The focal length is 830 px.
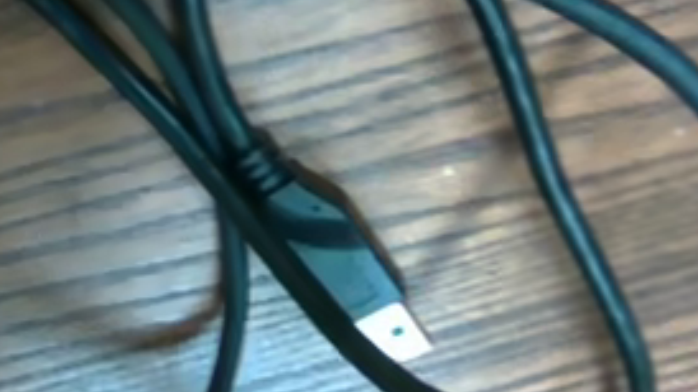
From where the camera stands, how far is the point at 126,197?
0.426ft

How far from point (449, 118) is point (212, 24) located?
0.04m

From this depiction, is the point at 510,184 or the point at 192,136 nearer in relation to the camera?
the point at 192,136

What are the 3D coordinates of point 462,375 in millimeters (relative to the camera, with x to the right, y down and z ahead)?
(21, 34, 161)

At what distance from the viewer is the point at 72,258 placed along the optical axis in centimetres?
13.0

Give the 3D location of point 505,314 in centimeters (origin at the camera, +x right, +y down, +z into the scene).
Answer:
(2.8, 2.2, 15.9)

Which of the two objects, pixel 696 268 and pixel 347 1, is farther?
pixel 696 268

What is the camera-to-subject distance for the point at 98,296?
0.13 m

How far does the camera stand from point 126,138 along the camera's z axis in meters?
0.13

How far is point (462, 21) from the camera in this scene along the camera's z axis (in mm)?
138

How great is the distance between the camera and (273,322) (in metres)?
0.14

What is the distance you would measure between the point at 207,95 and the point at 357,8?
2.6 cm

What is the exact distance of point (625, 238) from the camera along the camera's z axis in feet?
0.53

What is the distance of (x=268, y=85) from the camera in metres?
0.13

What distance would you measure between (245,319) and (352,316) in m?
0.02

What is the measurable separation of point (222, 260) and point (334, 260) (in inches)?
0.74

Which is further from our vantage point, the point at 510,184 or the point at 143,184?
the point at 510,184

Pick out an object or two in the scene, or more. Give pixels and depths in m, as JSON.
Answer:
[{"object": "metal-tipped plug", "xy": [380, 322], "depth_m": 0.150}]
